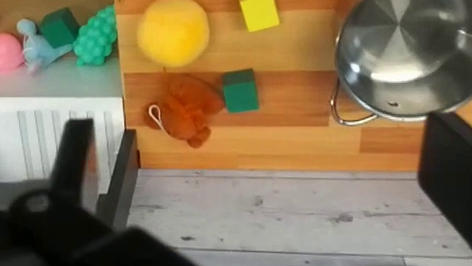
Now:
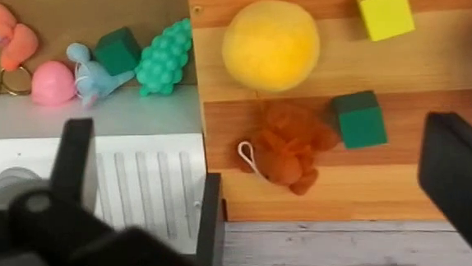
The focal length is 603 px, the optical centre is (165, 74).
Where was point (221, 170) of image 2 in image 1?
[136, 126]
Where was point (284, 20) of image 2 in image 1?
[183, 13]
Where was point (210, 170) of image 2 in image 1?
[127, 126]
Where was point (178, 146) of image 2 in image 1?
[103, 106]
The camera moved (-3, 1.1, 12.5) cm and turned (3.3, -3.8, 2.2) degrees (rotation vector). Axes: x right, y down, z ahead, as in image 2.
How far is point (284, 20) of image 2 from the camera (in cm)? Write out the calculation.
In image 1: (183, 13)
Lens distortion: small
Without the rotation = (183, 13) rotated by (-3.3, 3.8, -2.2) degrees = (221, 46)
Disparity in x = 221 - 284 = -63 px
Pixels from centre = 221 - 165 = 56 px
Depth = (focal length × move right - pixels from centre × move ahead) / disparity = (603 × (-3) - 56 × 12.5) / (-63) = (-1809 - 700) / (-63) = -2509 / (-63) = 39.8 cm
